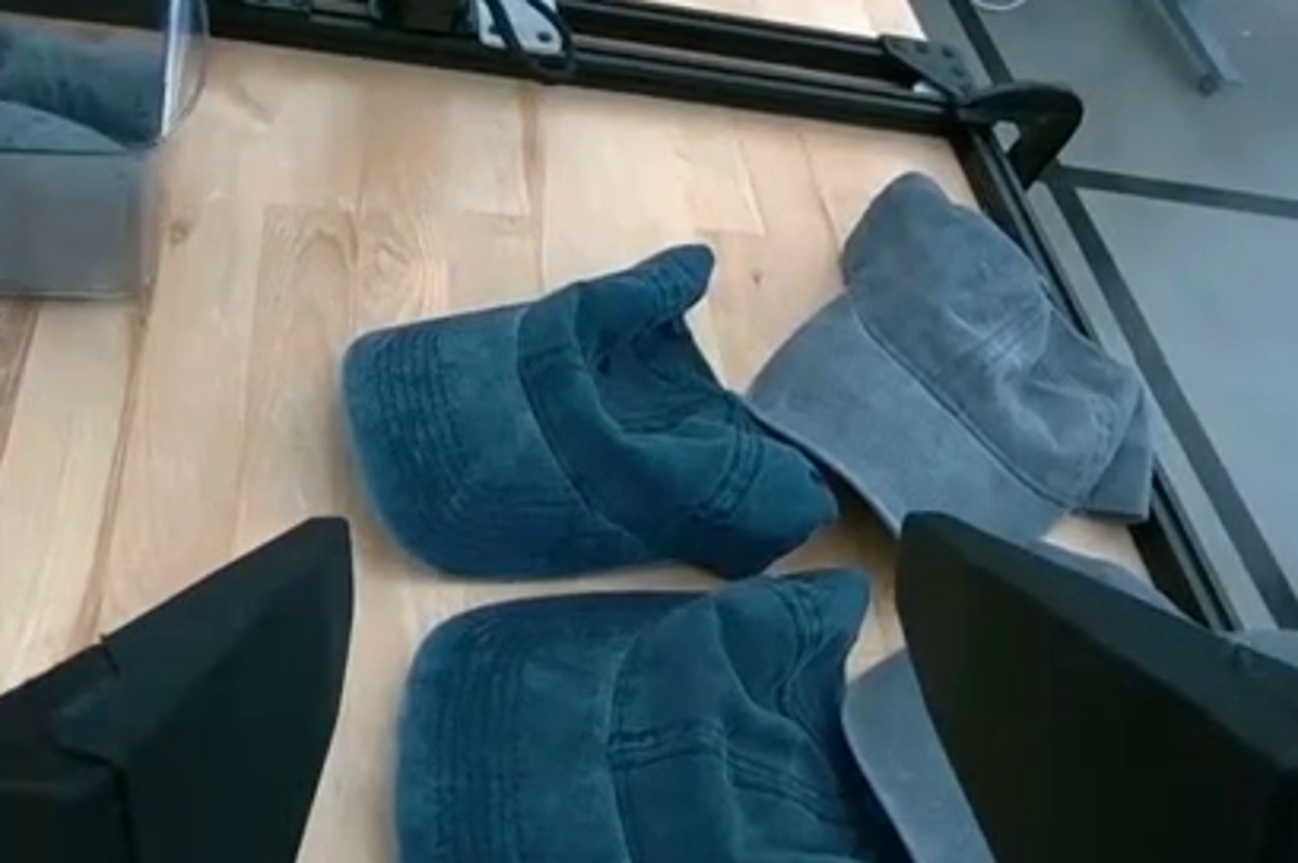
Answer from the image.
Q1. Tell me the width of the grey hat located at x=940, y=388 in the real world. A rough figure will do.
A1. 168 mm

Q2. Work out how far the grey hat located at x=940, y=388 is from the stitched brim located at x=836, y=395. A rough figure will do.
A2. 51 mm

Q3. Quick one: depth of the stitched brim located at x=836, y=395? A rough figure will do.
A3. 483 mm

